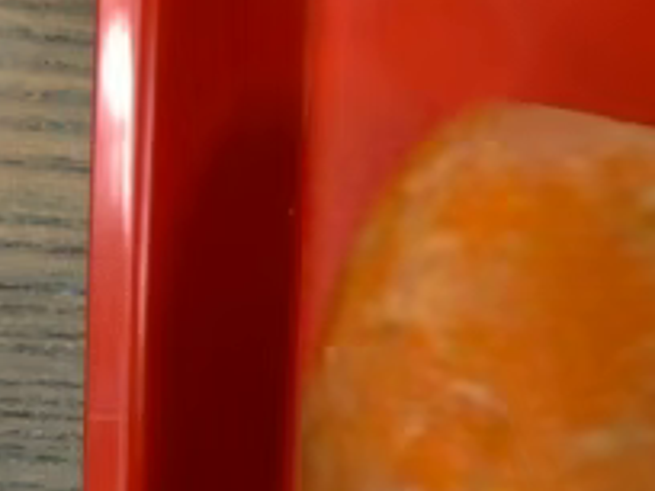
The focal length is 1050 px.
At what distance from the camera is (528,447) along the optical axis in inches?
2.83

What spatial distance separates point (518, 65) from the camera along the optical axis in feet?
0.33

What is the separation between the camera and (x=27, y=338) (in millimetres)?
111

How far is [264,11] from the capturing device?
0.327ft

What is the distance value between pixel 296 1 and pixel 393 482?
4.9 centimetres

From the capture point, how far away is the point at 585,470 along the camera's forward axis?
0.234ft

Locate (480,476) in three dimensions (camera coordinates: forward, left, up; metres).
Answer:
(0.072, -0.011, -0.016)

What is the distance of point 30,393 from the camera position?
0.364 ft

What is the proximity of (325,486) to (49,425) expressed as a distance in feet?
0.14

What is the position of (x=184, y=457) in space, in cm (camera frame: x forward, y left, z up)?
(9.5, 1.2, -1.9)

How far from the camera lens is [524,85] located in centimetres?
10.0

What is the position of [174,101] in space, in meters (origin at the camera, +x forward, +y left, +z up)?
(0.092, 0.012, 0.012)

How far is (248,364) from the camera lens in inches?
3.97

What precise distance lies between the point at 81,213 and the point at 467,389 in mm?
51

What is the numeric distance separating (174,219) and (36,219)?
24mm

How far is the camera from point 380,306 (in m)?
0.08

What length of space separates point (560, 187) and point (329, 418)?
0.96 inches
